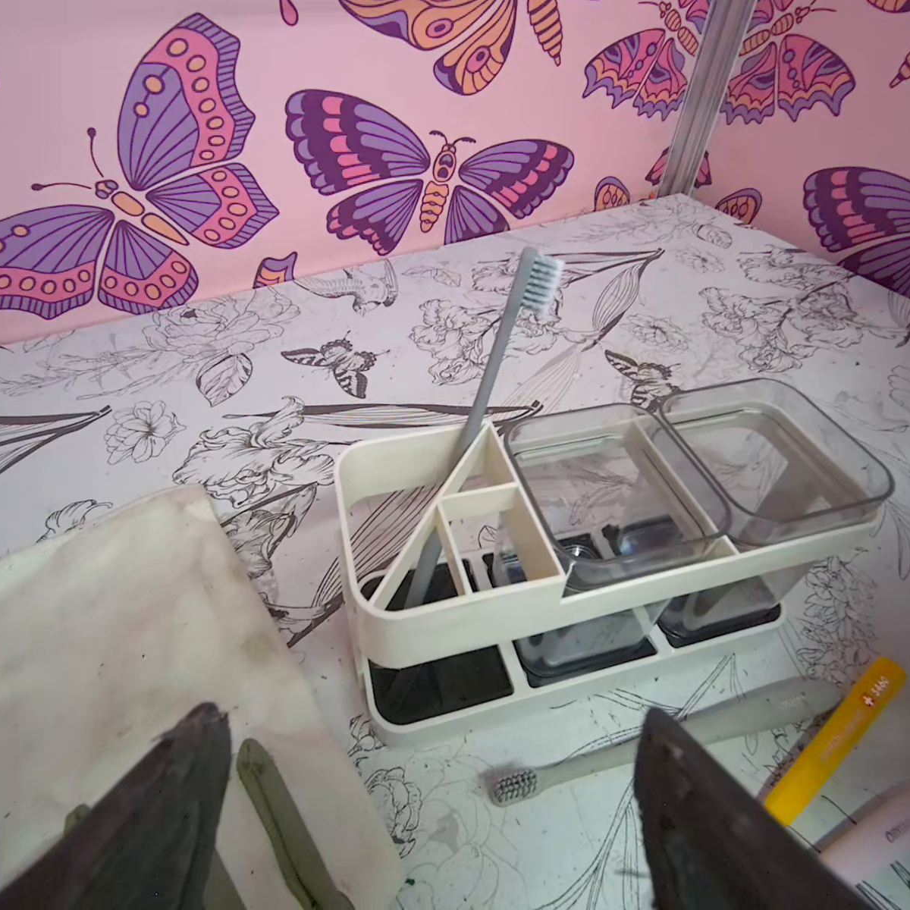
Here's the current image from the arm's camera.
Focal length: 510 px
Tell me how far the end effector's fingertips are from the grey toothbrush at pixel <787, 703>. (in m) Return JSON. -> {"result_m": 0.241}
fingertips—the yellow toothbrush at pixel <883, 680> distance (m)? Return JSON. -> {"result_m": 0.286}
